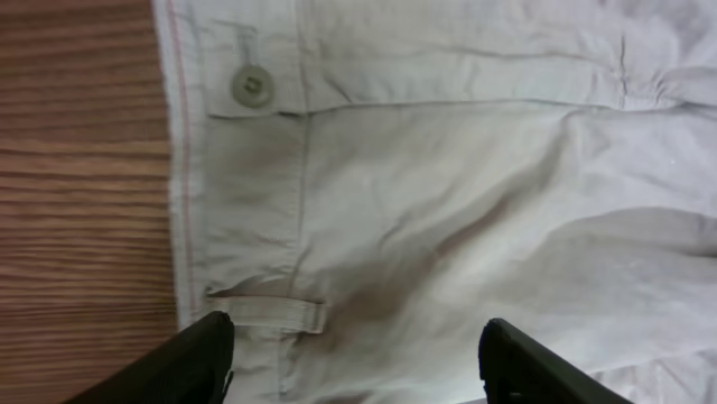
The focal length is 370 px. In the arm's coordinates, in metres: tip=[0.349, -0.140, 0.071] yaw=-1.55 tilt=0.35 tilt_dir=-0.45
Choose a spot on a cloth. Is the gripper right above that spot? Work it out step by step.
Cloth: at (464, 181)
Going straight down, the gripper lands at: (331, 254)
Gap right in the image ≈ 0.062 m
Gap up in the image ≈ 0.033 m
Image right, in the arm's axes = (cos(yaw), sin(yaw)) = (cos(-1.55), sin(-1.55)) = (0.021, -1.000)
Image up, in the arm's axes = (-sin(yaw), cos(yaw)) = (1.000, 0.021)
Move = gap right × image right + gap up × image up = 0.062 × (0.021, -1.000) + 0.033 × (1.000, 0.021) = (0.034, -0.061) m
Goal = tip + move = (0.349, -0.140) + (0.034, -0.061) = (0.383, -0.201) m
Distance to move = √(0.034² + (-0.061)²) = 0.070 m
Lined up (within 0.02 m)? 0.070 ≥ 0.02, so no
